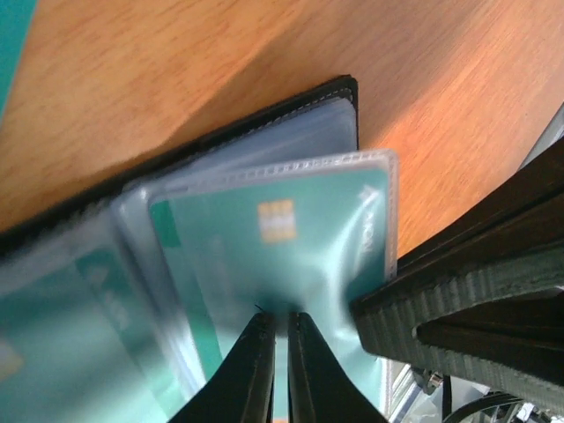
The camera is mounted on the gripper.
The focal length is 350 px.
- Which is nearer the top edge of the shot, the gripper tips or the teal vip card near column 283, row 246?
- the teal vip card near column 283, row 246
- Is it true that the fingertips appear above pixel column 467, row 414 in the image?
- yes
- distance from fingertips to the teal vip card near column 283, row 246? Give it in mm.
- 29 mm
